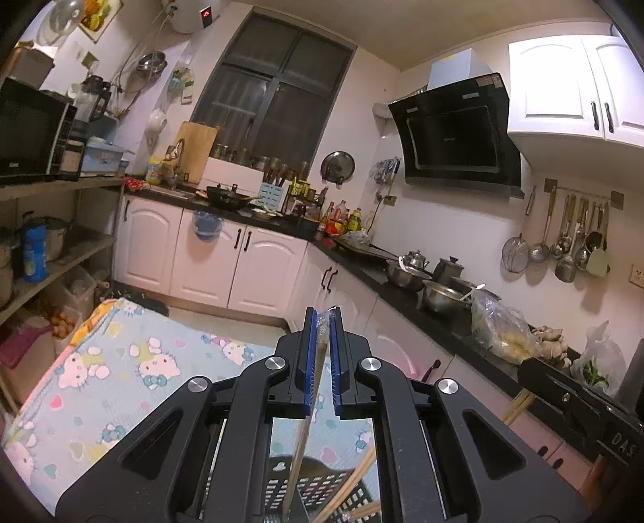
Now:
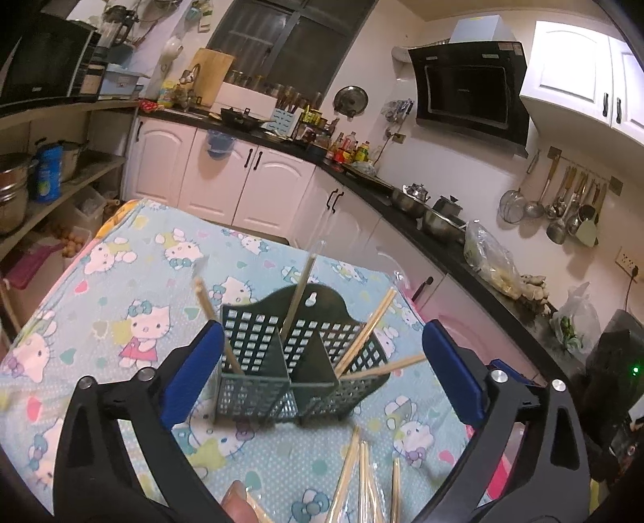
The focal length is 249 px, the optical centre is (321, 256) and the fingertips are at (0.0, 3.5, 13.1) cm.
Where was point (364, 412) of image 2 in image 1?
out of view
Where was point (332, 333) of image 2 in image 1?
[311, 486]
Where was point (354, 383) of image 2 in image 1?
out of view
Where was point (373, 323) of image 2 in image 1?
[360, 471]
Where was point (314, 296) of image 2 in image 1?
[282, 464]
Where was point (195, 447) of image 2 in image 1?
out of view
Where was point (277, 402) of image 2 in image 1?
out of view
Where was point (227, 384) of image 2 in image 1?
out of view
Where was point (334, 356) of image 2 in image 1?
[312, 506]
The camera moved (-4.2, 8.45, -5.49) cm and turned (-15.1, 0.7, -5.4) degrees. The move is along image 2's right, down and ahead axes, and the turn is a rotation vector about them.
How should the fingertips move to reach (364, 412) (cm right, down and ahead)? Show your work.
Match in image 1: out of view, so can't triangulate
Depth ≈ 29.8 cm
Right of the camera ≈ 6.1 cm
Down from the camera ≈ 22.0 cm
From the fingertips = (right, down, depth) - fingertips = (6.1, 22.0, 29.8) - (0.0, 3.5, 13.1) = (6.1, 18.5, 16.7) cm
Between the fingers? no
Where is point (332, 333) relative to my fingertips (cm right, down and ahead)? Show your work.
Match in image 1: (311, 486)
Lens distortion: too large to triangulate
Depth ≈ 28.0 cm
Right of the camera ≈ 1.3 cm
Down from the camera ≈ 8.9 cm
From the fingertips = (right, down, depth) - fingertips = (1.3, 8.9, 28.0) - (0.0, 3.5, 13.1) = (1.3, 5.4, 14.9) cm
Between the fingers? no
